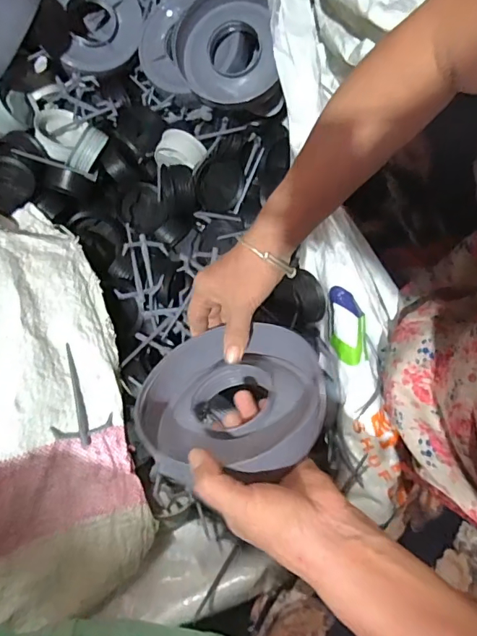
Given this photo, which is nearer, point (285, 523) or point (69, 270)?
point (285, 523)

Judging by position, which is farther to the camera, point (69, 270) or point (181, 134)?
point (181, 134)

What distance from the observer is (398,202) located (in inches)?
18.03

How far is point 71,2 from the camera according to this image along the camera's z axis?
627 mm

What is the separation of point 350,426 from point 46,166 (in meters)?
0.505

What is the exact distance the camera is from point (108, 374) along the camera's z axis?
20.30 inches

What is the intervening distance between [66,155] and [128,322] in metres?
0.247

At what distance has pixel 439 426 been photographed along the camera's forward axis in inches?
17.39

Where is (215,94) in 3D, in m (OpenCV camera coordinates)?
(-0.031, -0.311, 0.604)

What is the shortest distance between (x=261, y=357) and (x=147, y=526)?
208 mm

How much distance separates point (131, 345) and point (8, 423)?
0.163 m

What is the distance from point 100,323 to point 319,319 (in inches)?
11.04

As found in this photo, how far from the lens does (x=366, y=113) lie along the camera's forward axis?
324mm

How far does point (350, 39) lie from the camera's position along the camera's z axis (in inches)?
22.76

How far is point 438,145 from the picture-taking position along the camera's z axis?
1.289ft

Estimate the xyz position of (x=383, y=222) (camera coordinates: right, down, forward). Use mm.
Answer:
(171, -115, 523)

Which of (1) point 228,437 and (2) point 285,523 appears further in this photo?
(1) point 228,437

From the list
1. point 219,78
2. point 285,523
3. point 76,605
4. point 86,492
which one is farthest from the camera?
point 219,78

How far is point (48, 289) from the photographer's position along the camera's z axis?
1.686 ft

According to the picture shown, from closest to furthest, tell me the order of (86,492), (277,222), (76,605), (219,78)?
(277,222) → (76,605) → (86,492) → (219,78)

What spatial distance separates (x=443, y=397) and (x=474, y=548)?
0.124 metres

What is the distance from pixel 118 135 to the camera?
26.81 inches

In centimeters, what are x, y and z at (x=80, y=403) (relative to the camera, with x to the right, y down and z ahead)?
(-17.5, 9.2, 51.5)
